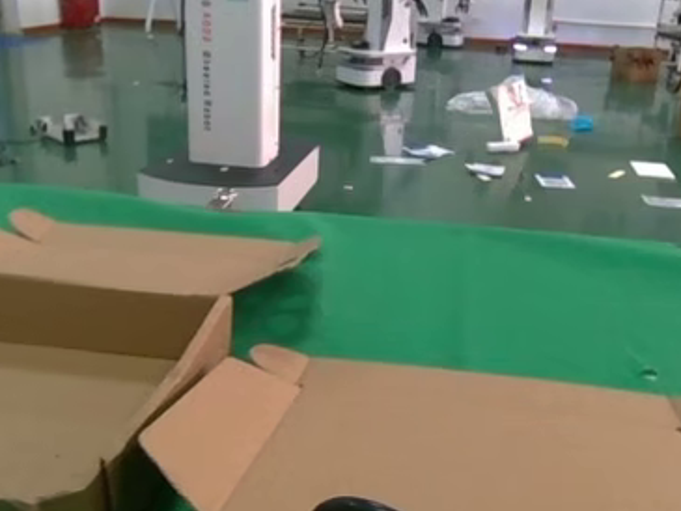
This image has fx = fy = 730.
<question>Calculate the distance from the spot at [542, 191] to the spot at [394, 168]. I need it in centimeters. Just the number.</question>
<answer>76</answer>
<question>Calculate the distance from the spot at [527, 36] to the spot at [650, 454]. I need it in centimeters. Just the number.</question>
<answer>656</answer>
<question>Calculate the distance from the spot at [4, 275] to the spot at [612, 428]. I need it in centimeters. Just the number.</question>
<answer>41</answer>
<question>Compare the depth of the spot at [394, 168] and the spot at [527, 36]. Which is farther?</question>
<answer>spot at [527, 36]</answer>
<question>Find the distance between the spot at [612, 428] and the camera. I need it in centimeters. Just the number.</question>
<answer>43</answer>
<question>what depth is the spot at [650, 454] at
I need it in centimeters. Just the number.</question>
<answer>40</answer>
